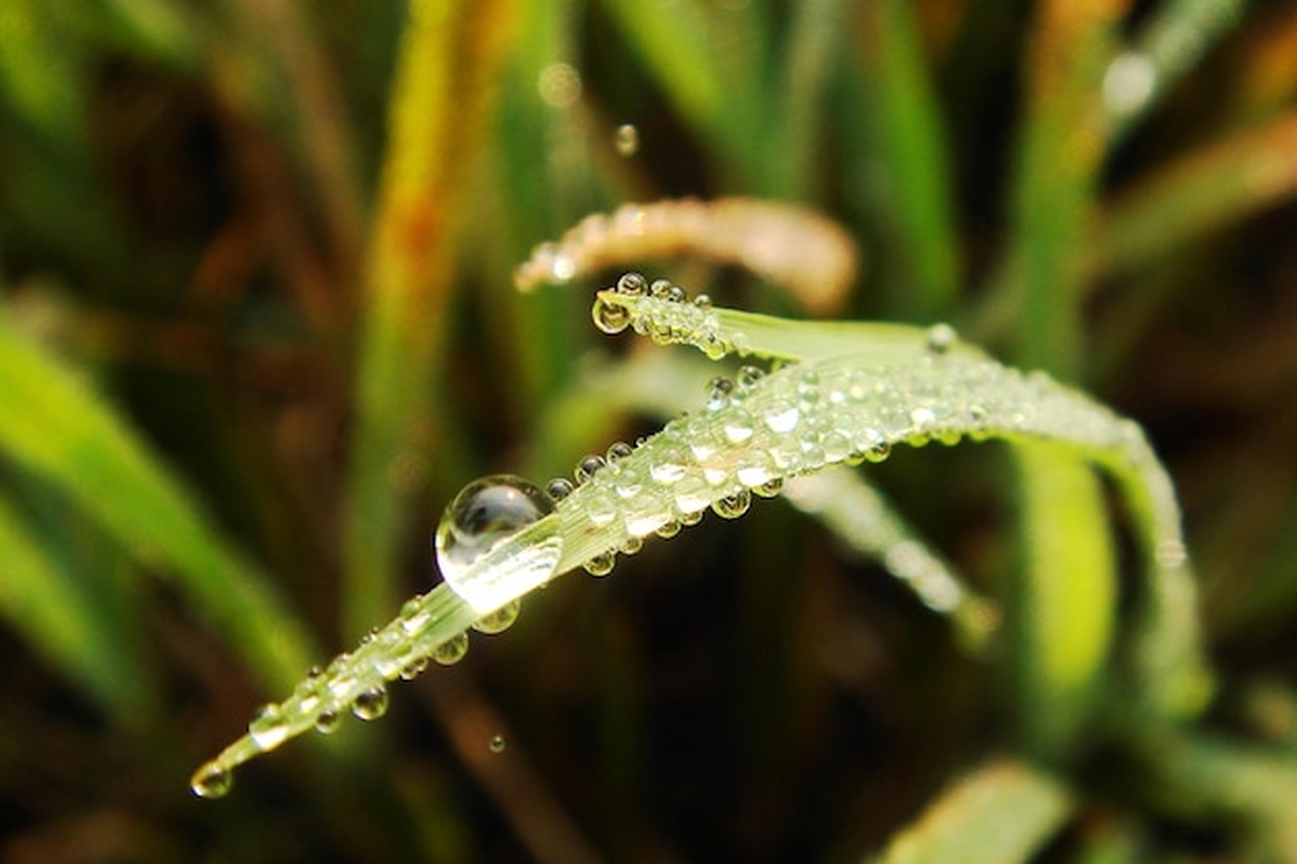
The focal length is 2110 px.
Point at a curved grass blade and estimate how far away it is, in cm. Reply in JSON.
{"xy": [765, 461], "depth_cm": 5.7}
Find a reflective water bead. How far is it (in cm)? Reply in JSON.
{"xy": [485, 521], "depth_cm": 5.8}
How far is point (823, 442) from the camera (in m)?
0.058
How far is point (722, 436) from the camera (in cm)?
5.7
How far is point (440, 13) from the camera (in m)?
0.073
